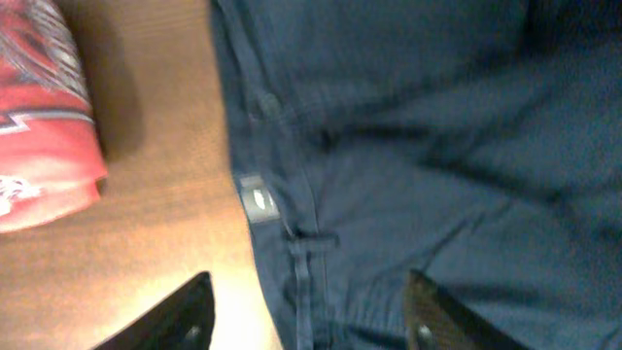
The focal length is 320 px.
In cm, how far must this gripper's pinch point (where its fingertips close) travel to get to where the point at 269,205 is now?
17.5

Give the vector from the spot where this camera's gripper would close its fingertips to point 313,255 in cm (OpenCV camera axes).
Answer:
(0.2, 3.2, 16.5)

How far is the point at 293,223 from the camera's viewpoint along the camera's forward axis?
263 mm

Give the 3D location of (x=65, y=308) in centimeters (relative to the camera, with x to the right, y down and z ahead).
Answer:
(-24.3, 13.1, 30.7)

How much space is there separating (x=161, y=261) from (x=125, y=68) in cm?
18.1

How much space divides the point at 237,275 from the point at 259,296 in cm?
2.6

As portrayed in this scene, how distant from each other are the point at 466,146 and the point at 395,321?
0.15 meters

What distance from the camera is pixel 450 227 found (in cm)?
24.2

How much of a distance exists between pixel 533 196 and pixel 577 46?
0.11 m

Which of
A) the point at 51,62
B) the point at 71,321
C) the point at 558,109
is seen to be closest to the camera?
the point at 558,109

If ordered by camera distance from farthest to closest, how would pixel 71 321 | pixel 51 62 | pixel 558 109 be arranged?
pixel 71 321 → pixel 51 62 → pixel 558 109

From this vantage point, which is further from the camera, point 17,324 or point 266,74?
point 17,324

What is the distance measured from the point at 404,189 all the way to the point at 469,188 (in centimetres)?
4.8

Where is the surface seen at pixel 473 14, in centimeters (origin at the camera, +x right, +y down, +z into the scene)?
(12.2, -12.2, 23.5)

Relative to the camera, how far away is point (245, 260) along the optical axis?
0.893 feet

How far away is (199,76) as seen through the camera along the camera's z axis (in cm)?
27.7

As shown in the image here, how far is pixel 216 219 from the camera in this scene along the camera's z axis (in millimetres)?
276

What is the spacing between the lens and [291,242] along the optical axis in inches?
10.38

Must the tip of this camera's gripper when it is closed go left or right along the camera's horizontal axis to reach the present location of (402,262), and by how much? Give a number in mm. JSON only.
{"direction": "right", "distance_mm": 73}

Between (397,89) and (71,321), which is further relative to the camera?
(71,321)

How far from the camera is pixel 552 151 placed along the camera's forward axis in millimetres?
228

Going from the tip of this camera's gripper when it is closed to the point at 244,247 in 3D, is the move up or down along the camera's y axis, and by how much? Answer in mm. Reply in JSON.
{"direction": "down", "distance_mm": 28}

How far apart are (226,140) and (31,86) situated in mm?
152

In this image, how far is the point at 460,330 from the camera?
0.06 meters

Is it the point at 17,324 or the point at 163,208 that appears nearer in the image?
the point at 163,208

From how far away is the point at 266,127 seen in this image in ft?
0.88

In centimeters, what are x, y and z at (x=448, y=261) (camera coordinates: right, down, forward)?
(10.5, 6.6, 24.3)
